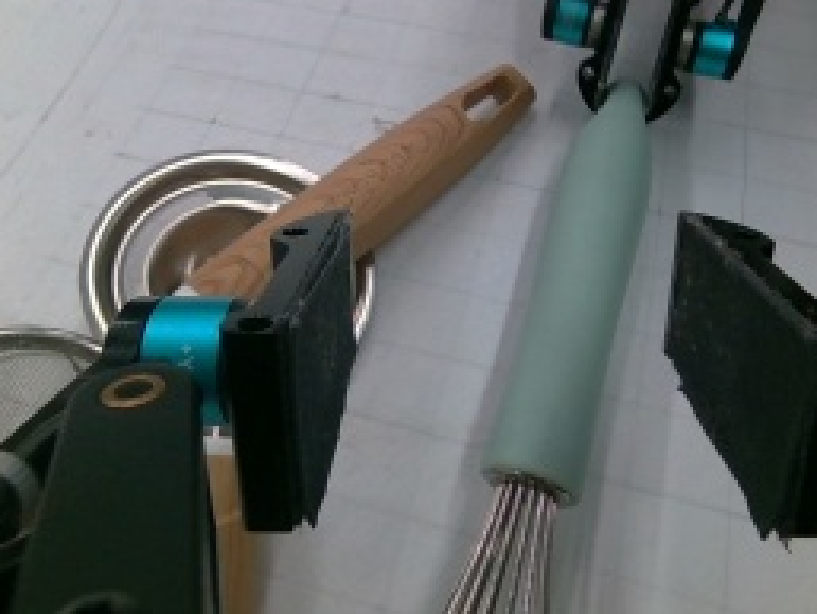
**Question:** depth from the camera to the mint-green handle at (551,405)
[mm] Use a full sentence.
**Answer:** The distance between the lens and the mint-green handle at (551,405) is 146 millimeters.

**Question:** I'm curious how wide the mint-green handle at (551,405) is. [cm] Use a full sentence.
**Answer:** The mint-green handle at (551,405) is roughly 2.1 centimeters across.

